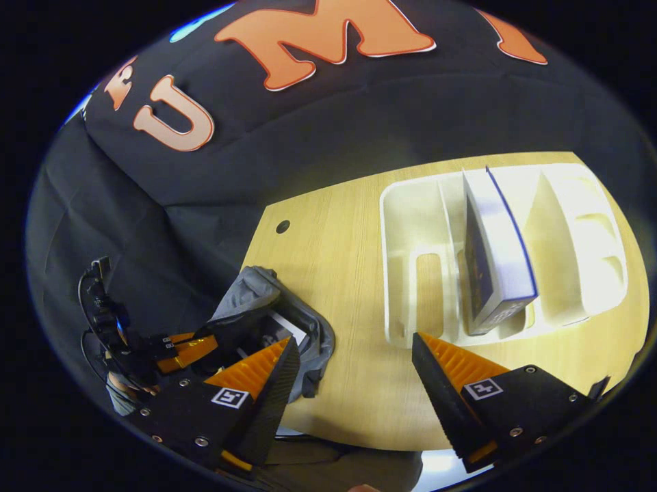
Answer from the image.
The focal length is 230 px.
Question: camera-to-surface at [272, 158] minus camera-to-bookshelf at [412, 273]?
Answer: 21.2 centimetres

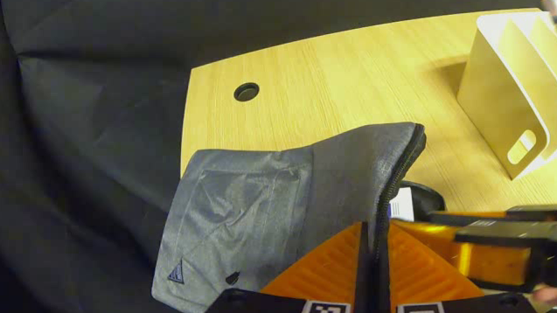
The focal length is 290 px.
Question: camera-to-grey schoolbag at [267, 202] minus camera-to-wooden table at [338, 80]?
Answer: -14.3 centimetres

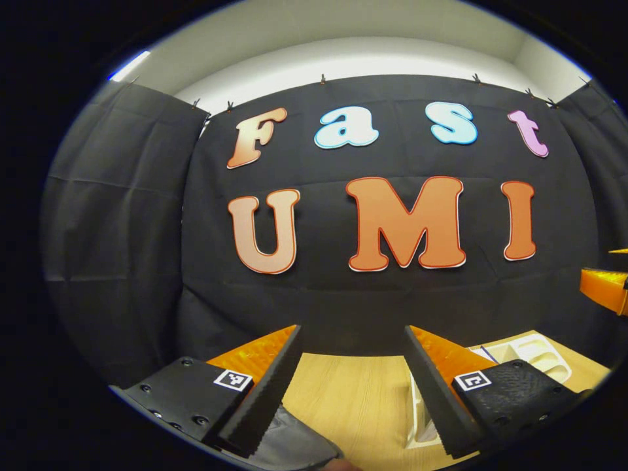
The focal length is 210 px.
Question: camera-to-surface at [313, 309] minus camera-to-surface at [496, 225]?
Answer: 22.3 centimetres

